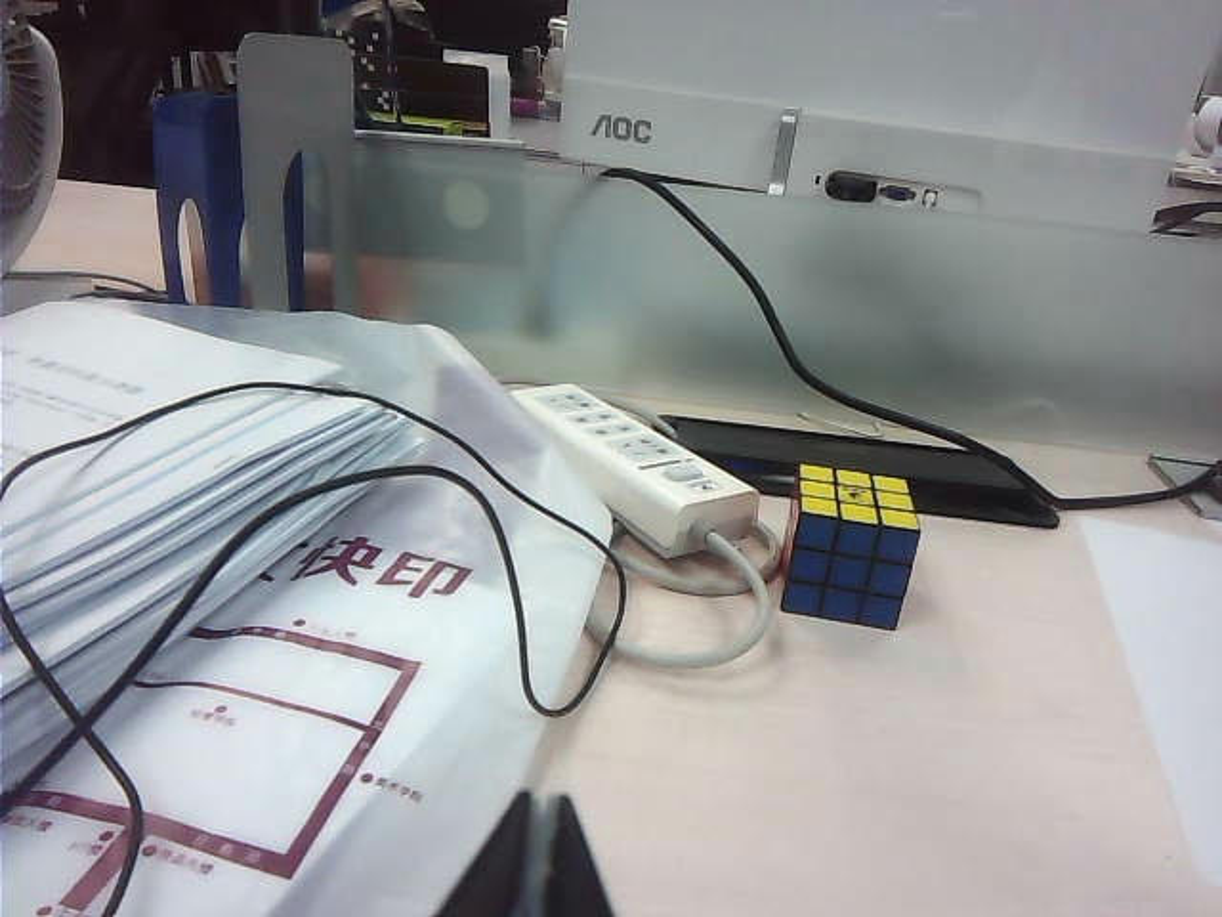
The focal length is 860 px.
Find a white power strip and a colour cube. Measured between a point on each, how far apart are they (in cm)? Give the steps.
White power strip: at (638, 465), depth: about 48.2 cm
Colour cube: at (854, 543), depth: about 41.6 cm
Offset in the image plane: about 10.9 cm
Depth offset = 48.2 - 41.6 = 6.6 cm
Distance = sqrt(offset in the image plane^2 + depth offset^2) = sqrt(10.9^2 + 6.6^2) = 12.7 cm
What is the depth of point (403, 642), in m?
0.342
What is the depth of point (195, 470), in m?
0.342
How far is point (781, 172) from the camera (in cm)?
78.7
